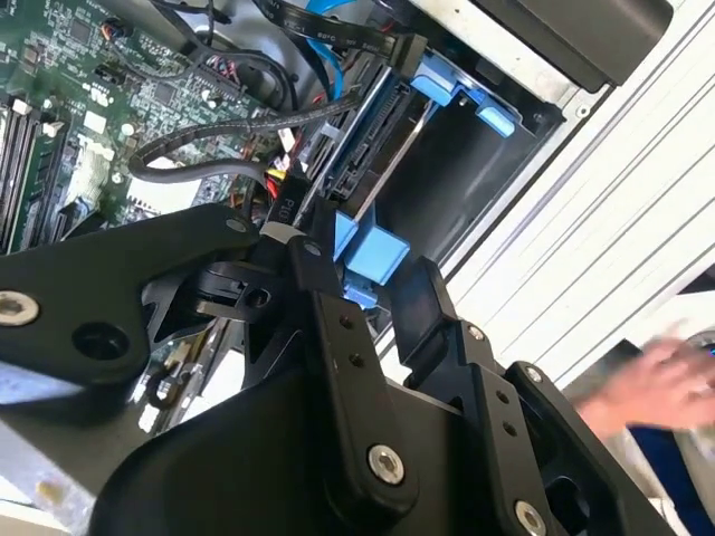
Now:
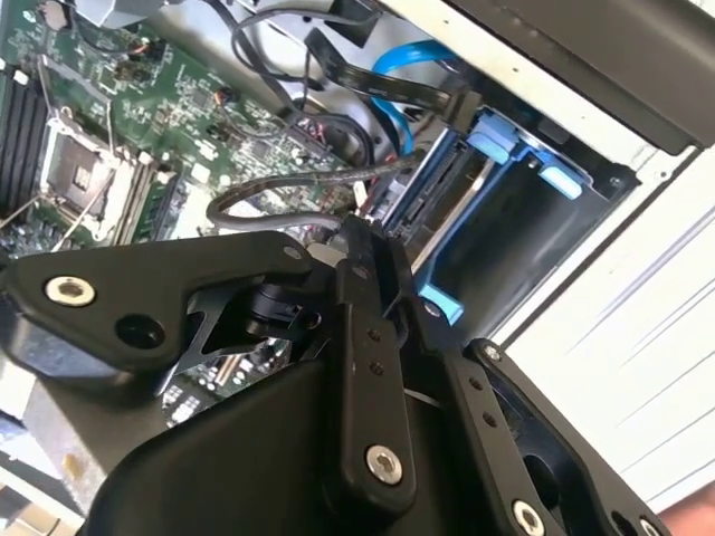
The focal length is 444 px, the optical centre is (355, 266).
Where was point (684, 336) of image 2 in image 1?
[576, 247]
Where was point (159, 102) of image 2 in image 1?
[25, 36]
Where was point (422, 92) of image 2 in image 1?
[371, 36]
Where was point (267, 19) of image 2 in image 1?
out of view
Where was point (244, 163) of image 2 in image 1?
[147, 109]
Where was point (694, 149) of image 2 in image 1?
[608, 87]
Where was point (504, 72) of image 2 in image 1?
[446, 12]
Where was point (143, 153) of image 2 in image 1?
[17, 101]
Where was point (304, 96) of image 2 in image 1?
[210, 30]
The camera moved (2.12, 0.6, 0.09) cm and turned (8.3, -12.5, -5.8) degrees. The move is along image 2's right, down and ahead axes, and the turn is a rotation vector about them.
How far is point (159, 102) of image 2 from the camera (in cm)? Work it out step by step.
In image 1: (25, 36)
Lens distortion: small
Without the rotation = (25, 36) rotated by (-8.3, 12.5, 5.8) degrees = (187, 111)
Disparity in x = 187 - 159 = 28 px
Pixels from centre = 187 - 355 = -168 px
Depth = (focal length · move right - pixels from centre · move ahead) / disparity = (444 · 2.12 - (-168) · 0.09) / 28 = (941.28 - (-15.12)) / 28 = 956.4 / 28 = 34.2 cm
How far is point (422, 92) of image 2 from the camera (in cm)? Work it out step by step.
In image 1: (371, 36)
Lens distortion: small
Without the rotation = (371, 36) rotated by (-8.3, 12.5, 5.8) degrees = (486, 113)
Disparity in x = 486 - 422 = 64 px
Pixels from centre = 486 - 355 = 131 px
Depth = (focal length · move right - pixels from centre · move ahead) / disparity = (444 · 2.12 - 131 · 0.09) / 64 = (941.28 - 11.79) / 64 = 929.49 / 64 = 14.5 cm
